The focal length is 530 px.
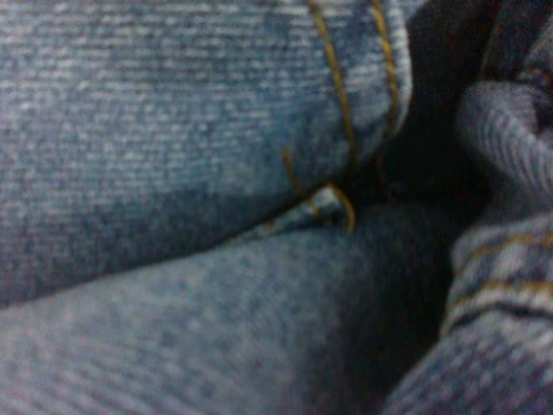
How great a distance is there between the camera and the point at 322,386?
0.09 m

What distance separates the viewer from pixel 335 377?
0.09 meters

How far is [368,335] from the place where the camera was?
0.344 ft
